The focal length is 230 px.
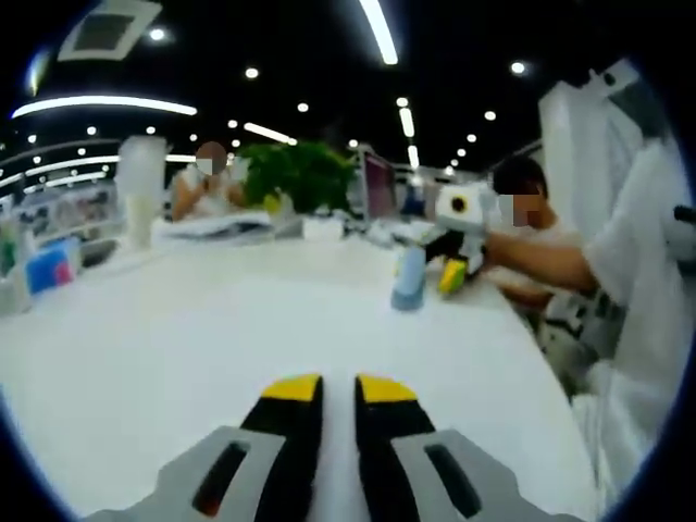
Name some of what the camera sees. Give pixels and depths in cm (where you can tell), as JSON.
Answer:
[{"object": "punch", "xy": [410, 277], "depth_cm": 21.9}, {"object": "white cup", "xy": [140, 200]}, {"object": "table", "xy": [218, 326], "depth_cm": 16.4}, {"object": "green plant", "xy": [299, 174], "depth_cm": 50.9}]

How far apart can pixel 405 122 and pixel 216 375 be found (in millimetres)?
5093

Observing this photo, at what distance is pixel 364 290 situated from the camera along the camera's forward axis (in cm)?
26.4

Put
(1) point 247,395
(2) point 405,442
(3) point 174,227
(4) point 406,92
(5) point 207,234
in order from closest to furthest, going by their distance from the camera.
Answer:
(2) point 405,442 → (1) point 247,395 → (5) point 207,234 → (3) point 174,227 → (4) point 406,92

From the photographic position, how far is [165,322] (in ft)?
0.507

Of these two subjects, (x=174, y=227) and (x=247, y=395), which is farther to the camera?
(x=174, y=227)

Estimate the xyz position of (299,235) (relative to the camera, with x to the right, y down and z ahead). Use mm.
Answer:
(-119, -90, 588)

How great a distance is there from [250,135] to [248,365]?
218.22 inches

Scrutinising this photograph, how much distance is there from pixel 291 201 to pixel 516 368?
1.795 ft

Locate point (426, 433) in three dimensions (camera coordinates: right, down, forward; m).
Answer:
(0.028, 0.056, 0.062)

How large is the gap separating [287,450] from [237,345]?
10.9 centimetres

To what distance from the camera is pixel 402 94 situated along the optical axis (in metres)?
2.934

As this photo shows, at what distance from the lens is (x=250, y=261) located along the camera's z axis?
347mm

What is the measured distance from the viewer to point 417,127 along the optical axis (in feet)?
13.334

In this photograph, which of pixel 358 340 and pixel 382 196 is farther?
pixel 382 196

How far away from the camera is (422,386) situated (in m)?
0.120

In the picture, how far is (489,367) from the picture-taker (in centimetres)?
13.2

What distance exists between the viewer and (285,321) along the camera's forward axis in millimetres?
186
